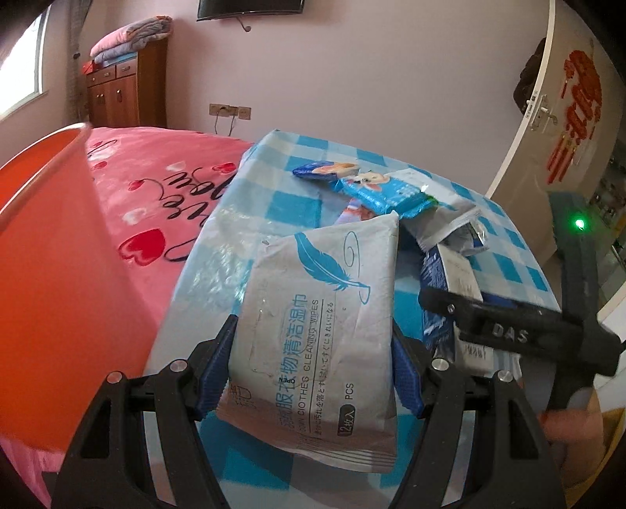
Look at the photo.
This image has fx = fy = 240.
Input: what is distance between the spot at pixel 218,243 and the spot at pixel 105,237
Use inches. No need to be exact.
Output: 12 inches.
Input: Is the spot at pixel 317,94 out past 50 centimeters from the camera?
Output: Yes.
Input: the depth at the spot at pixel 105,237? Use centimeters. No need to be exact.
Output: 32 centimeters.
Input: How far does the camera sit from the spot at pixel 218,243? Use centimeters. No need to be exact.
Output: 20 centimeters.
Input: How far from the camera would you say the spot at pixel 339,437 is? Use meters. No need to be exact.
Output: 0.08 meters.
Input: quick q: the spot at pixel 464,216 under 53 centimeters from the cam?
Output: Yes.
